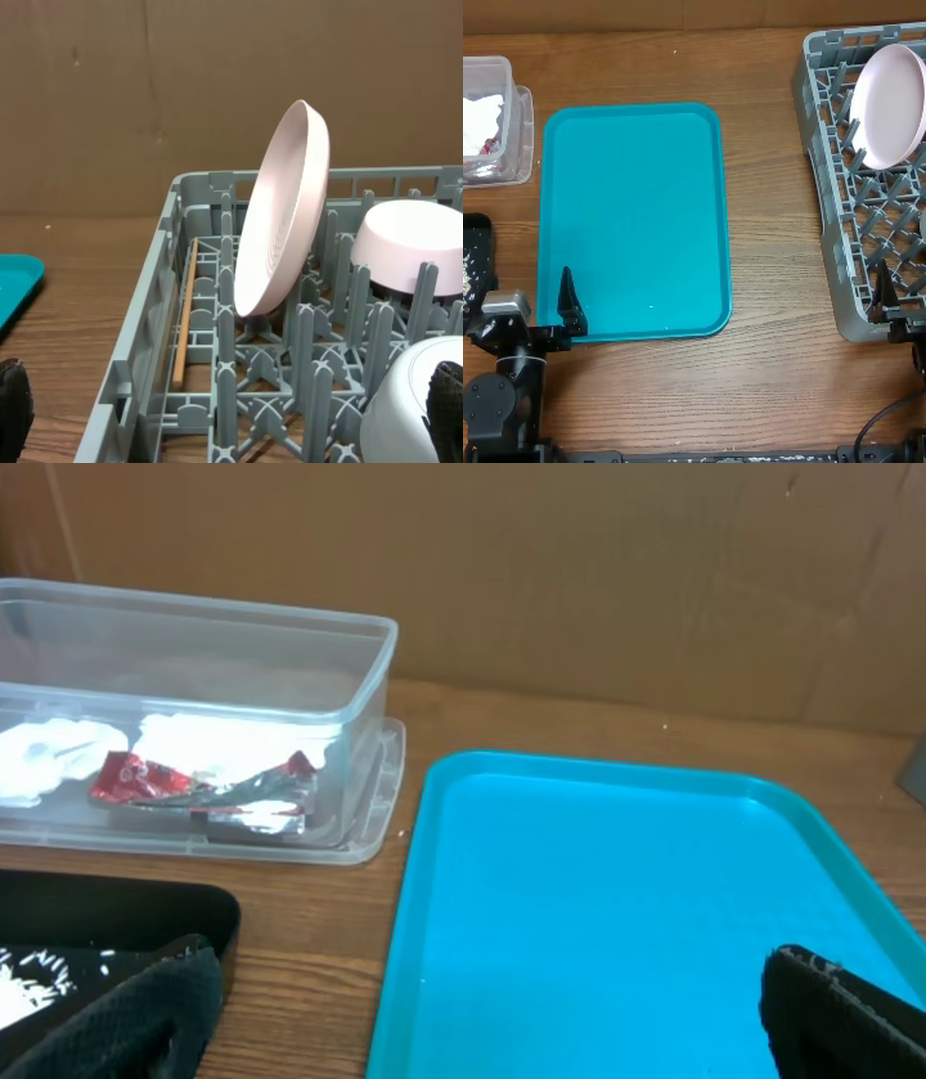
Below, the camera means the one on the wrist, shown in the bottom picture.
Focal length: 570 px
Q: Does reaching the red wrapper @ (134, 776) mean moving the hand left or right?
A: left
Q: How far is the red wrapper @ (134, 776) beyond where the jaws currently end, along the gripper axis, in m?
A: 0.216
